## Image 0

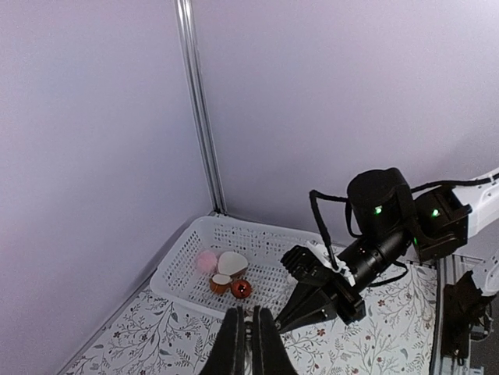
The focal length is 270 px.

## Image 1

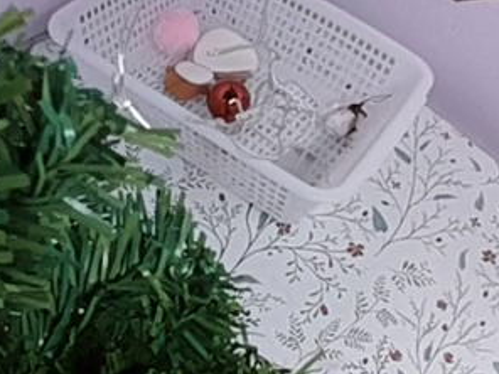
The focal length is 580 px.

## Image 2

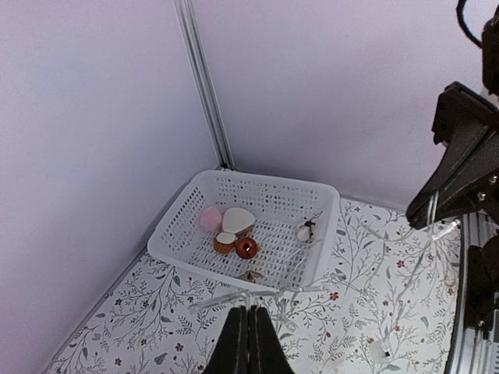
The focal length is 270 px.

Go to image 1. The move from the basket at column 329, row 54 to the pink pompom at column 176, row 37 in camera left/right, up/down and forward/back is 18.0 cm left, 2.0 cm up and 0.5 cm back.
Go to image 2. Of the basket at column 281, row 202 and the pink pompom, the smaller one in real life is the pink pompom.
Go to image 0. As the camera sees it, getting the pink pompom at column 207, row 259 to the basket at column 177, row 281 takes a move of 6.6 cm left, 4.2 cm down and 5.7 cm back.
